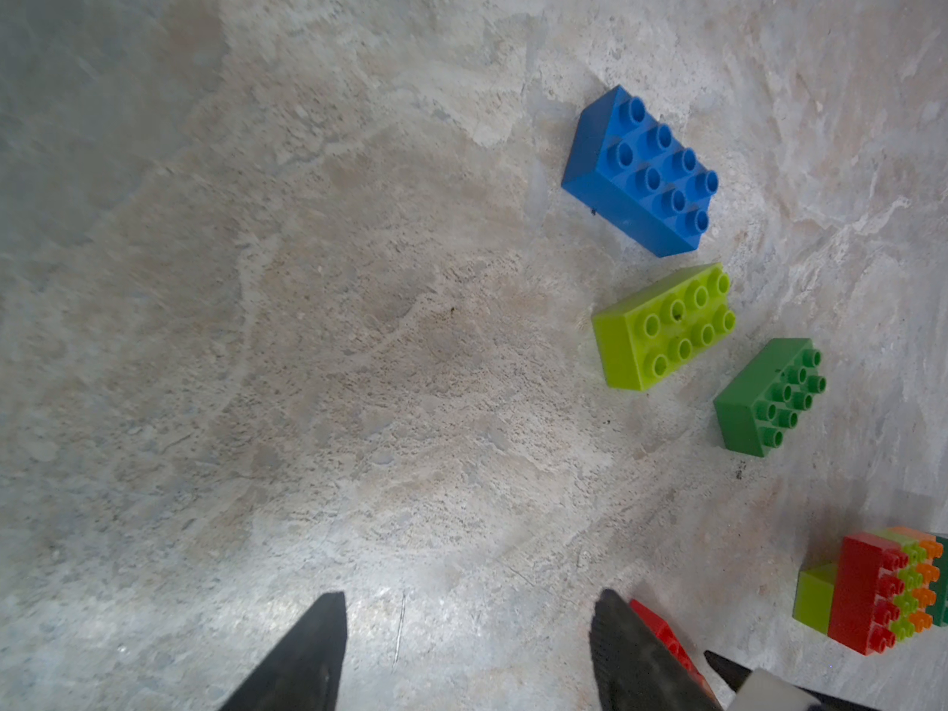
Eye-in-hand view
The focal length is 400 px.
What's the horizontal offset of the lime brick at (x=667, y=322) from the tool tip in this view? (in inches) Round it. Number only. Count right as positive.
3
In the gripper's camera frame: up or down to point at the blue brick at (x=639, y=178)?
up
Is it a move to the right to line the TCP up with the blue brick at (x=639, y=178)? Yes or no?
yes
Robot, how far forward along the tool axis is the blue brick at (x=639, y=178) from your fingertips? (in inches) Round it. Number only.
4
